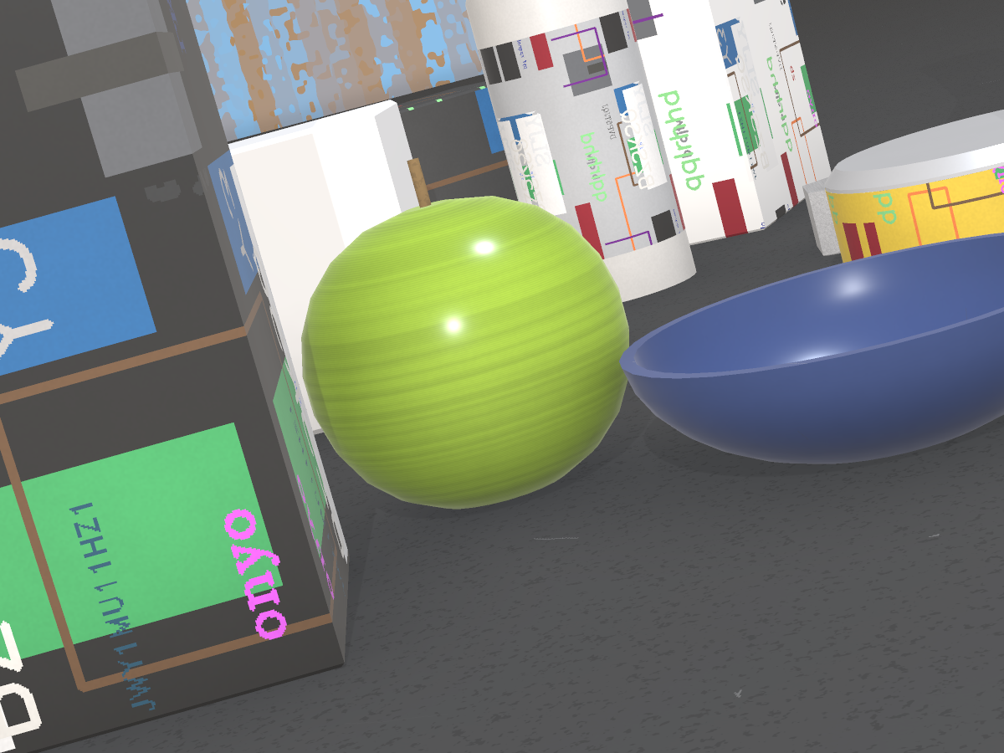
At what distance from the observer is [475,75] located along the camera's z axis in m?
3.488

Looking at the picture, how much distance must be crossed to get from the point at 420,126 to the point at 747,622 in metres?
0.399

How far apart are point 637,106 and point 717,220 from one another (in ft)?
0.305

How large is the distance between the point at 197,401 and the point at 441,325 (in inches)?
2.93

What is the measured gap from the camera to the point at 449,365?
1.323ft

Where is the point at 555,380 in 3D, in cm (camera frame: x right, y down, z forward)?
(1.1, 0.1, 40.9)

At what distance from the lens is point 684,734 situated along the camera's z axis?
0.278 meters

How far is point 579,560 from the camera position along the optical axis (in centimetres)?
37.7

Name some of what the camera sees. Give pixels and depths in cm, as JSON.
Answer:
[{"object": "bowl", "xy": [844, 387], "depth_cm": 36.0}]

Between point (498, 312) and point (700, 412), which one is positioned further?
point (498, 312)

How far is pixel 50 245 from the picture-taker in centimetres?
33.6

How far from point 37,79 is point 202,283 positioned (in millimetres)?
42

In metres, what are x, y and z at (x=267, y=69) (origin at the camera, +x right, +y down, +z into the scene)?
(-0.414, -0.541, 3.616)

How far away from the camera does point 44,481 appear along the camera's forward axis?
342mm

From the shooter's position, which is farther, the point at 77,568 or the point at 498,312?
the point at 498,312

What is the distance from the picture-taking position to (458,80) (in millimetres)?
3493

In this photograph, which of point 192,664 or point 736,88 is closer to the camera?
point 192,664

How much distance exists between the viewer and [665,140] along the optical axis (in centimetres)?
73.7
